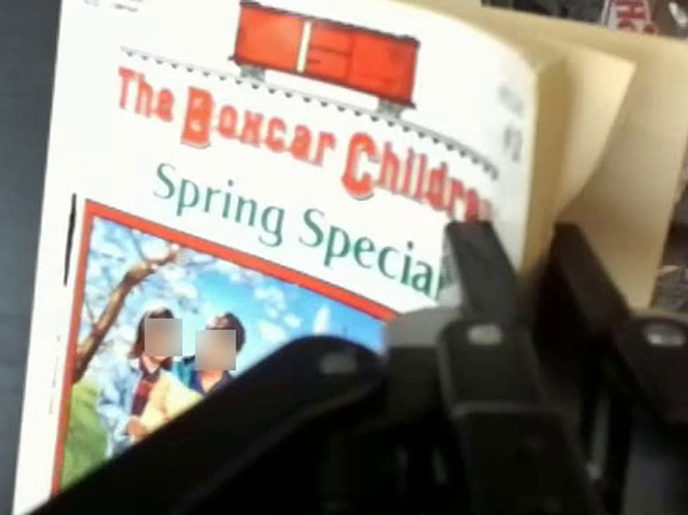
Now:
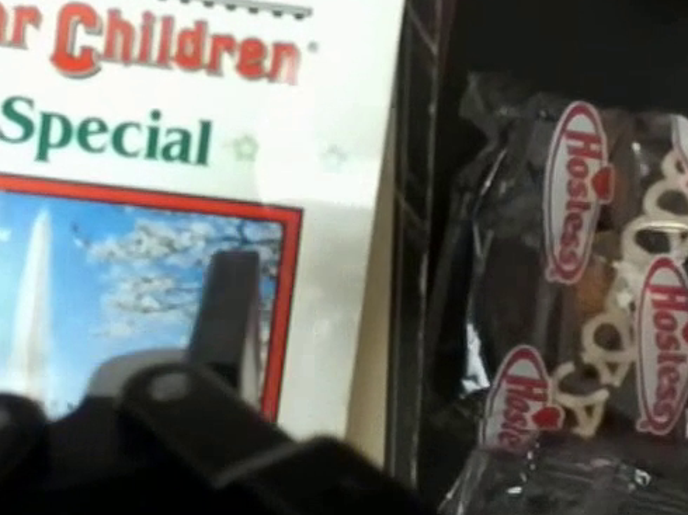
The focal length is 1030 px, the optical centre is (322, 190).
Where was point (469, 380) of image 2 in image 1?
hidden
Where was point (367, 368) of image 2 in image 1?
hidden
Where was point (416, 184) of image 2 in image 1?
hidden
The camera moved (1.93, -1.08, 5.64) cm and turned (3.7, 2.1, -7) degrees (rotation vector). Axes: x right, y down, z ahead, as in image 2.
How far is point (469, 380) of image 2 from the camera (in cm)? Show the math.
Same point in image 1: hidden, so can't triangulate
Depth ≈ 22.0 cm
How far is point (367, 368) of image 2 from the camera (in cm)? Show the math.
Same point in image 1: hidden, so can't triangulate
Depth ≈ 20.5 cm
